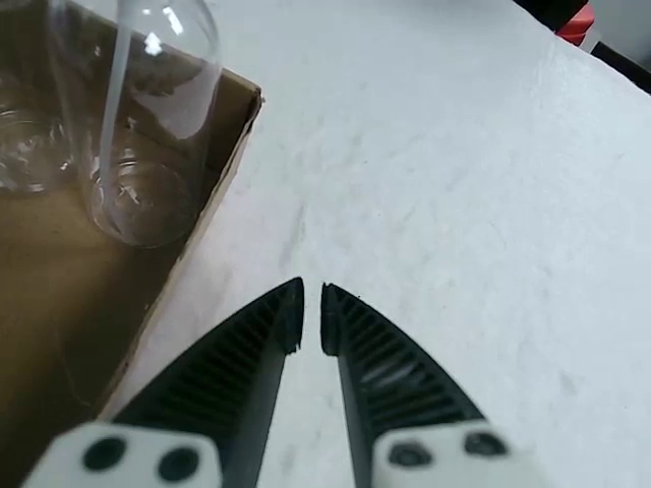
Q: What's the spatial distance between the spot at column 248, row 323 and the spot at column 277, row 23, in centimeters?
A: Straight line: 22.8 cm.
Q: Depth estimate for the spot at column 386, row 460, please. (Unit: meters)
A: Somewhere near 0.072 m.
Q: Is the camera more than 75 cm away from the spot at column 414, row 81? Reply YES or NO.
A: NO
